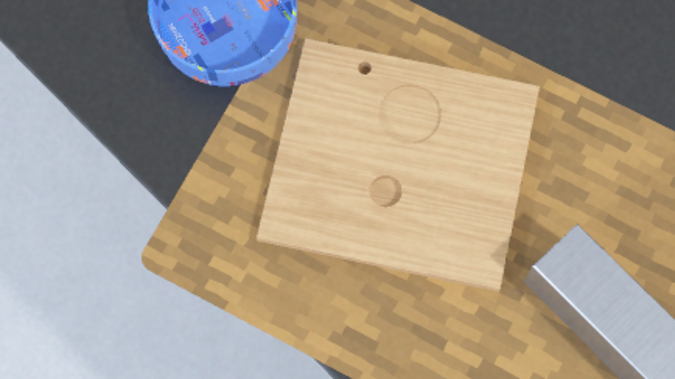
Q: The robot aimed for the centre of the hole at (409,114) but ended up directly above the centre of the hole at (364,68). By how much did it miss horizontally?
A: 0.052 metres.
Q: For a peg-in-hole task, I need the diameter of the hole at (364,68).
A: 0.011 metres.
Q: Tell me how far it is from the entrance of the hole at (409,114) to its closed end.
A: 0.003 metres.
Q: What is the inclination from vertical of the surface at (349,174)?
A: 90°.
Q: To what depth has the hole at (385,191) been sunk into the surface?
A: 0.008 metres.
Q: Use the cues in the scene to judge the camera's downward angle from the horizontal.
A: 74°.
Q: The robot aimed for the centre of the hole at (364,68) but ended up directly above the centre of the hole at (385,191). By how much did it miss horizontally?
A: 0.102 metres.
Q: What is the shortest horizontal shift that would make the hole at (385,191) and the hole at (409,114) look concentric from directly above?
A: 0.065 metres.
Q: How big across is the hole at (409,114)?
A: 0.049 metres.
